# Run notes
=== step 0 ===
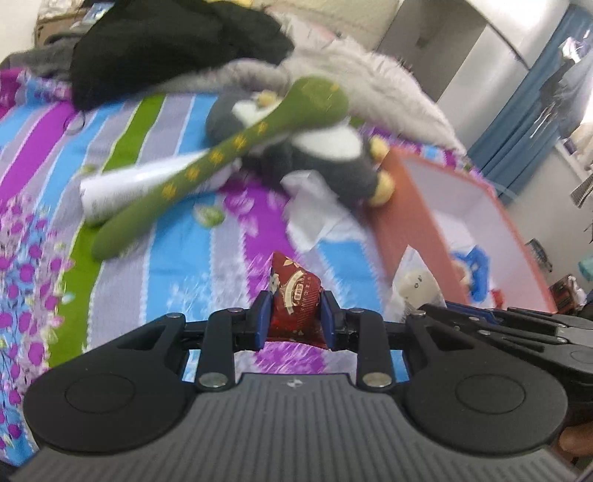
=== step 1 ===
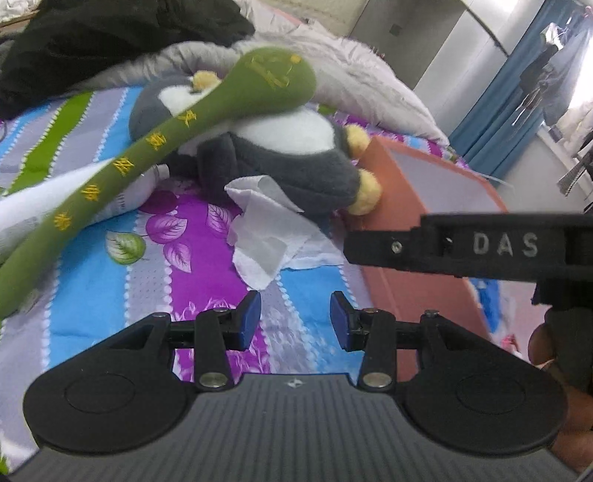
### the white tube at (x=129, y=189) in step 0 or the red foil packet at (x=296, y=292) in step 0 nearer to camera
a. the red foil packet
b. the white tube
a

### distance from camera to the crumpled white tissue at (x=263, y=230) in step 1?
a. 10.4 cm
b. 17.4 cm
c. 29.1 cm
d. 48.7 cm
c

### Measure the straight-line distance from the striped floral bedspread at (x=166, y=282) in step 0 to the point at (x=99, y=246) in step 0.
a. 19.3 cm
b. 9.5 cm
b

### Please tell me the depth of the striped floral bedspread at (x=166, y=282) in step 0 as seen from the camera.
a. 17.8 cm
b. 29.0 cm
b

